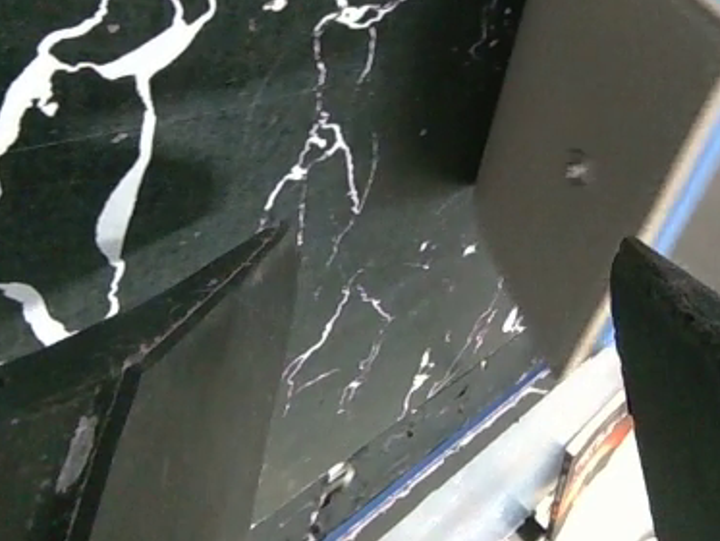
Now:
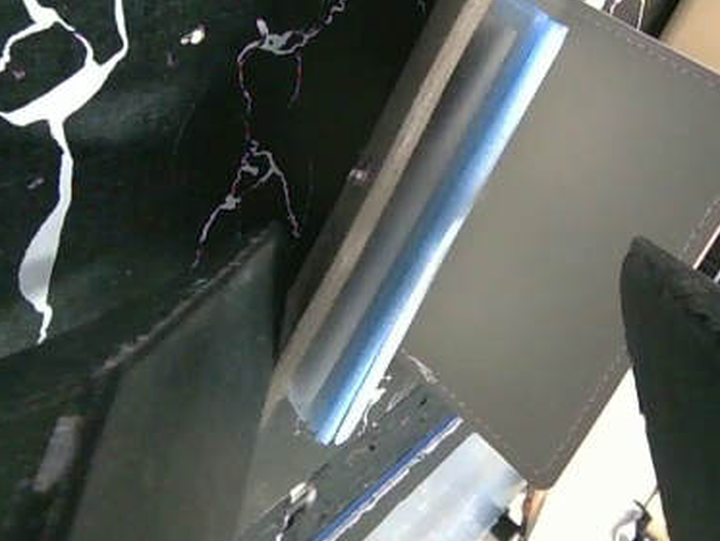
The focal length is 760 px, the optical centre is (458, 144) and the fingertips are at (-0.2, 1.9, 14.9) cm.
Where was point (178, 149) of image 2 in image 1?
[253, 115]
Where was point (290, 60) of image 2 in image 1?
[364, 35]
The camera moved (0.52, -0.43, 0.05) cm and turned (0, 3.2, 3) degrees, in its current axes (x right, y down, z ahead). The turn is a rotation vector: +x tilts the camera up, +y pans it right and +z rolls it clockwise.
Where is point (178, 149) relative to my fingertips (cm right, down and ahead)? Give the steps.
Same point in image 1: (253, 115)
Lens distortion: small
Without the rotation = (253, 115) rotated by (0, -3.2, -3) degrees = (205, 127)
Shift in x = 205 - 178 = 27 px
Pixels from centre = 205 - 458 = -253 px
Depth = (focal length × move right - pixels from centre × move ahead) / shift = (760 × 0.52 - (-253) × 0.05) / 27 = (395.2 - (-12.65)) / 27 = 407.85 / 27 = 15.1 cm
Right of the camera = (x - centre x) × depth / focal length = (178 - 458) × 15.1 / 760 = -5.6 cm
Down from the camera = (y - centre y) × depth / focal length = (149 - 144) × 15.1 / 760 = 0.1 cm
Offset = (right, down, depth) - fingertips = (-5.6, 0.1, 15.1) - (-0.2, 1.9, 14.9) = (-5.4, -1.8, 0.2) cm
Between the fingers? no
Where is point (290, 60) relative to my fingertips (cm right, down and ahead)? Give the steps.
Same point in image 1: (364, 35)
Lens distortion: small
Without the rotation = (364, 35) rotated by (0, -3.2, -3) degrees = (315, 40)
Shift in x = 315 - 290 = 25 px
Pixels from centre = 315 - 458 = -143 px
Depth = (focal length × move right - pixels from centre × move ahead) / shift = (760 × 0.52 - (-143) × 0.05) / 25 = (395.2 - (-7.15)) / 25 = 402.35 / 25 = 16.1 cm
Right of the camera = (x - centre x) × depth / focal length = (290 - 458) × 16.1 / 760 = -3.6 cm
Down from the camera = (y - centre y) × depth / focal length = (60 - 144) × 16.1 / 760 = -1.8 cm
Offset = (right, down, depth) - fingertips = (-3.6, -1.8, 16.1) - (-0.2, 1.9, 14.9) = (-3.4, -3.7, 1.2) cm
Between the fingers? no
